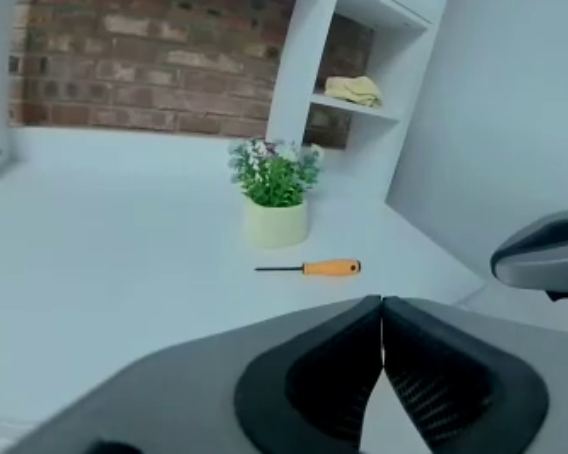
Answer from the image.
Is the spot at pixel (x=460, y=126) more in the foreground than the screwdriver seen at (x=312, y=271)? no
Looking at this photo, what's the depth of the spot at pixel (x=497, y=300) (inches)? 26 in
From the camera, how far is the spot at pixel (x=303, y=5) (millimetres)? 469 mm
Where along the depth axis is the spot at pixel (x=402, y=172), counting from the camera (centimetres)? 100 cm
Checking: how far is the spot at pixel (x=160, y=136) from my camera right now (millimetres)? 648 mm
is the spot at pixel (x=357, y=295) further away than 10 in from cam yes
